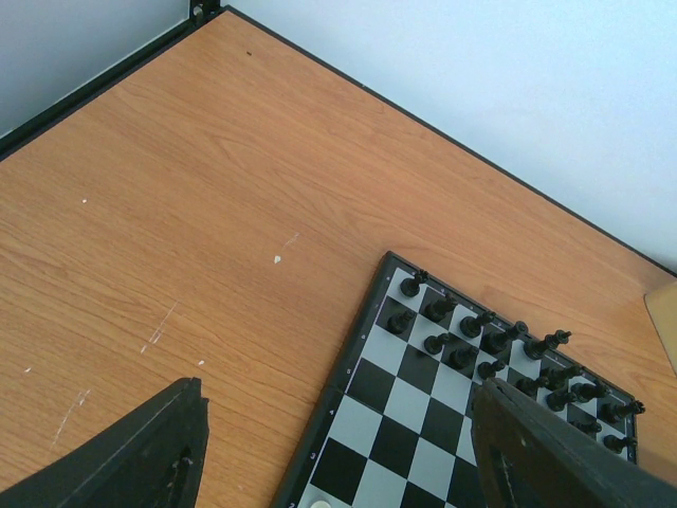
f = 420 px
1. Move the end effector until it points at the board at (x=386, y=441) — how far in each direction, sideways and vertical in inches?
In the plane normal to the approach direction, the tool must move to align with the board by 1.3 inches right and 6.8 inches down.
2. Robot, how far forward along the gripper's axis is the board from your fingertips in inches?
The along-axis distance from the fingertips to the board works out to 5.5 inches.
